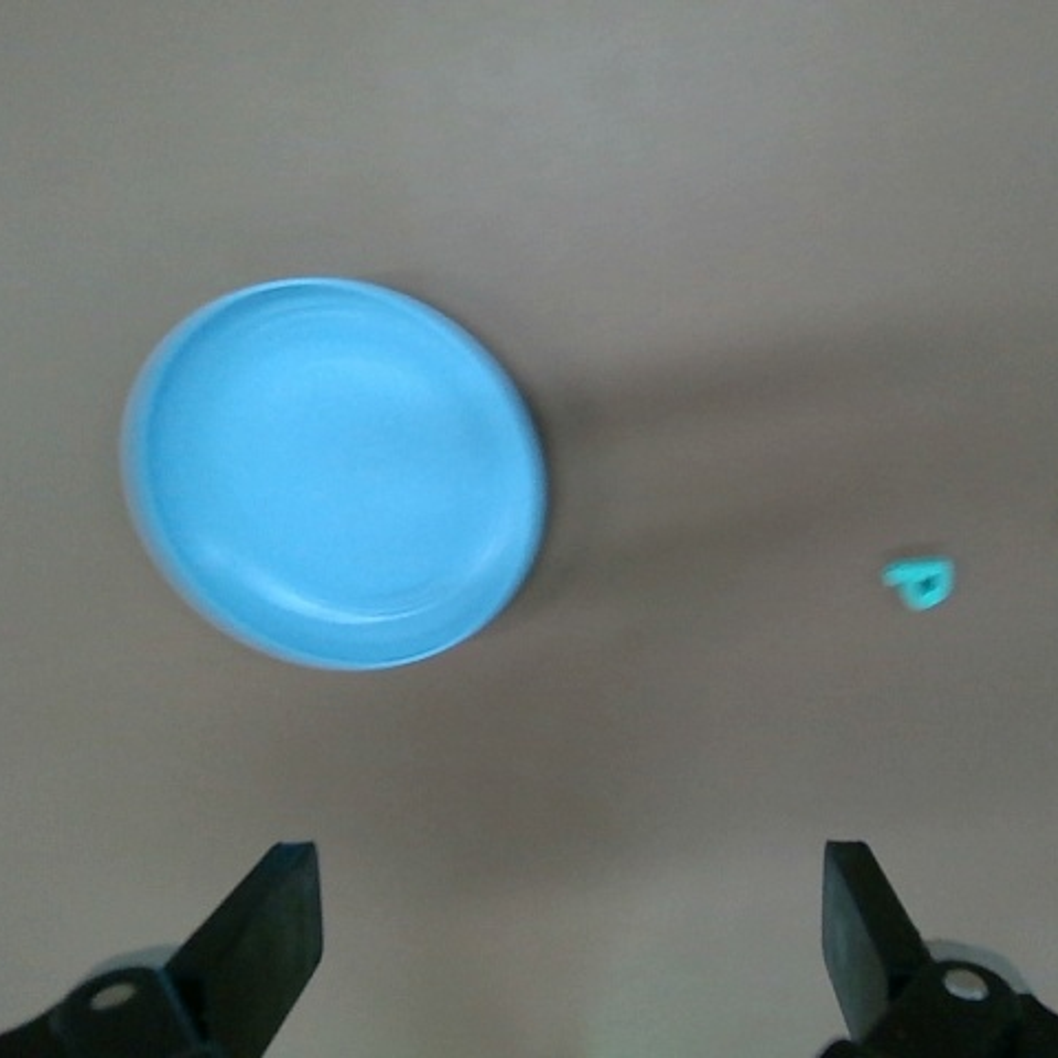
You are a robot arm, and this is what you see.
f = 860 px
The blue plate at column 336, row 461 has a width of 0.200 meters.
